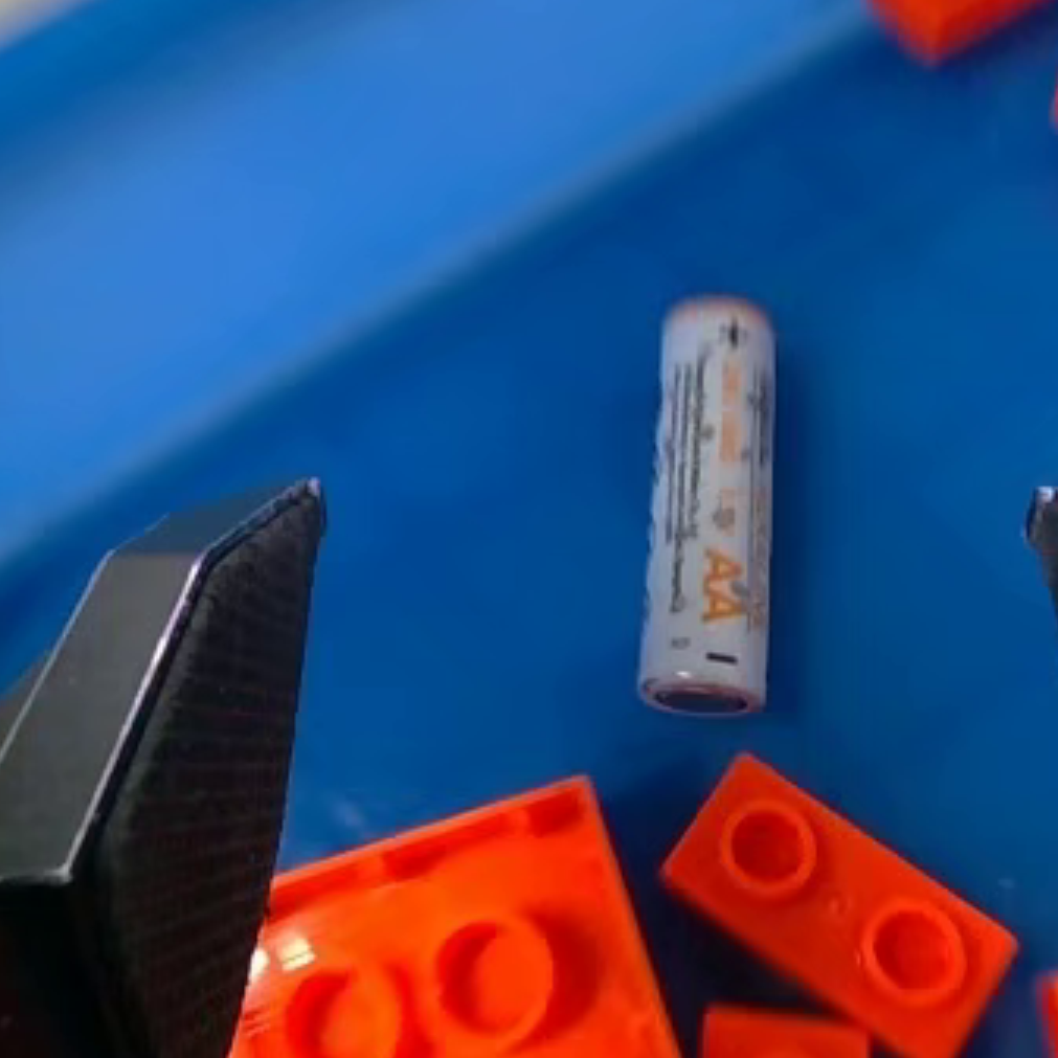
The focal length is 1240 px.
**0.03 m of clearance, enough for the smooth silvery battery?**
Yes.

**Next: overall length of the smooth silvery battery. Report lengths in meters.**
Around 0.052 m long.

